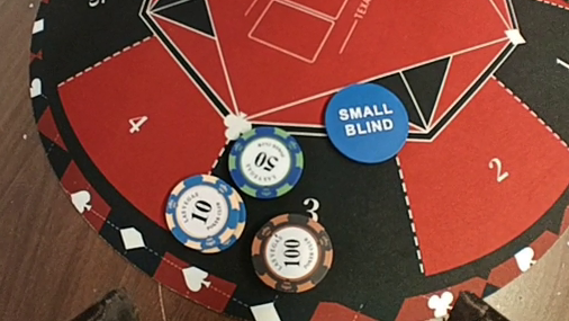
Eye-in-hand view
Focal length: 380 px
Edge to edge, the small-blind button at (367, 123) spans 4.8 centimeters.
